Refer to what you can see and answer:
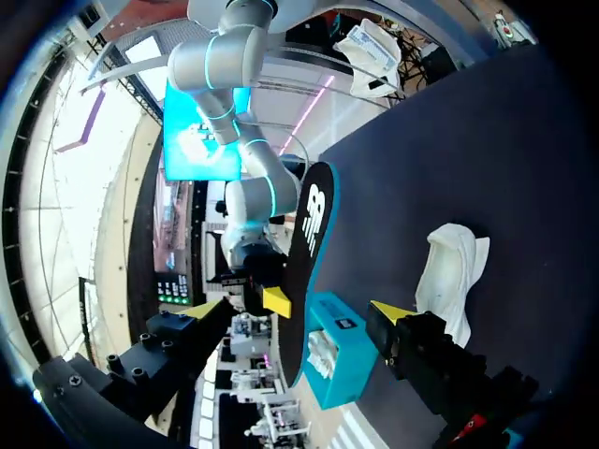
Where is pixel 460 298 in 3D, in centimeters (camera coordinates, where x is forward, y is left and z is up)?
(19.8, -23.1, -9.9)

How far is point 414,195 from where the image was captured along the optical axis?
0.400 meters

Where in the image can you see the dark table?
(487,140)

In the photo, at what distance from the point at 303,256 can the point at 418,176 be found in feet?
1.217

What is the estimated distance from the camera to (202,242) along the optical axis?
5960mm

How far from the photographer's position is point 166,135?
1119 mm

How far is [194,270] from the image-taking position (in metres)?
5.997

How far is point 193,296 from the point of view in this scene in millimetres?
6060

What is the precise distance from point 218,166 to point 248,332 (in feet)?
21.472

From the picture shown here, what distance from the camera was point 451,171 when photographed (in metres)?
0.291

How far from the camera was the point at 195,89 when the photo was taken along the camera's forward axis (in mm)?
283

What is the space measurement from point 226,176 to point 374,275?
133.6 cm

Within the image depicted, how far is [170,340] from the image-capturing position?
0.061 metres

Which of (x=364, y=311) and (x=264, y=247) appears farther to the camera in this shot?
(x=364, y=311)

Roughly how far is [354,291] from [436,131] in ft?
1.778

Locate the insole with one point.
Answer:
(314,224)

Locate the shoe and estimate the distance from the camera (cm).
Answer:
(452, 271), 23.1 cm

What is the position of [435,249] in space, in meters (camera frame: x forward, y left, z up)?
(0.258, -0.219, -0.032)

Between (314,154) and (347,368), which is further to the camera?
(314,154)

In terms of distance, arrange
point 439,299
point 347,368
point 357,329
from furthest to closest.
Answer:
point 357,329 → point 347,368 → point 439,299
